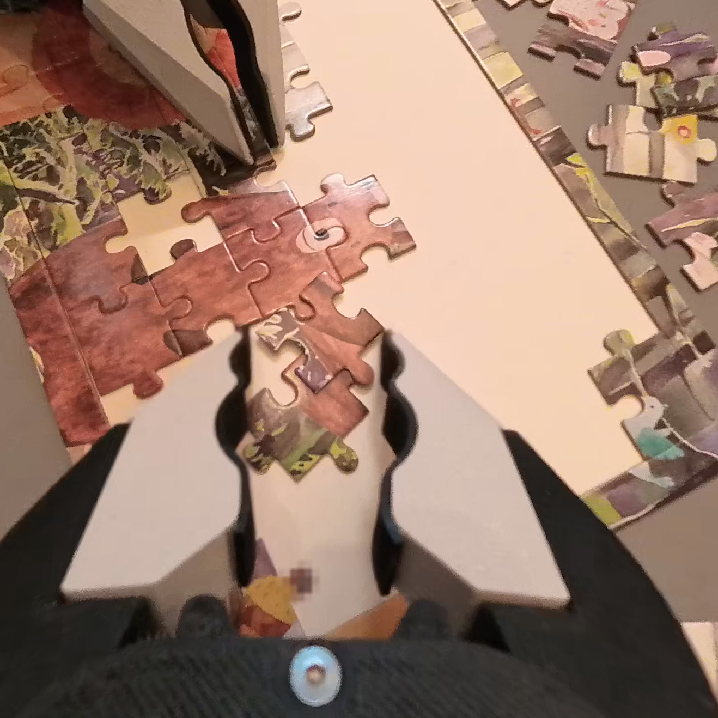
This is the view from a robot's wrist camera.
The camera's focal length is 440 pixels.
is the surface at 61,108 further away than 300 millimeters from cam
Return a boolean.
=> False
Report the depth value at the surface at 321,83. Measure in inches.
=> 7.2 inches
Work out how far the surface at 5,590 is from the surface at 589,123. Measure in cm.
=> 23.1 centimeters
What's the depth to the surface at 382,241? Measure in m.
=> 0.167 meters
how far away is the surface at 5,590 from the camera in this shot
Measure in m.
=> 0.056 meters
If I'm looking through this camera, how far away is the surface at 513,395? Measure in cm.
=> 15.8 centimeters
